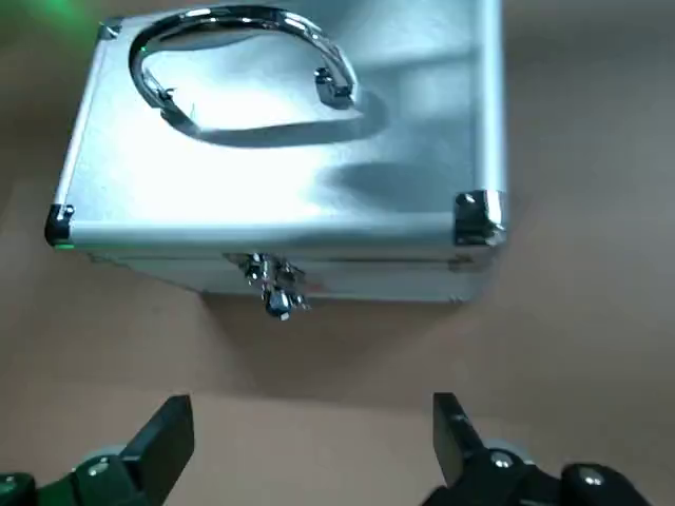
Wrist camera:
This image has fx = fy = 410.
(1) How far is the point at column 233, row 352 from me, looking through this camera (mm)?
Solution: It's 347 mm away.
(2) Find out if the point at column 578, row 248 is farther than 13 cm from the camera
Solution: Yes
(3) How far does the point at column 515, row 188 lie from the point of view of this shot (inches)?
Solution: Its depth is about 13 in.
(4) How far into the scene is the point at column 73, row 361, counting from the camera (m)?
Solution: I'd say 0.38 m.
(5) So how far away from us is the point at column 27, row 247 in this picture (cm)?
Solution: Around 44 cm.
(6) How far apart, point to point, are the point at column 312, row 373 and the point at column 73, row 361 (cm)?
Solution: Best guess: 24 cm.
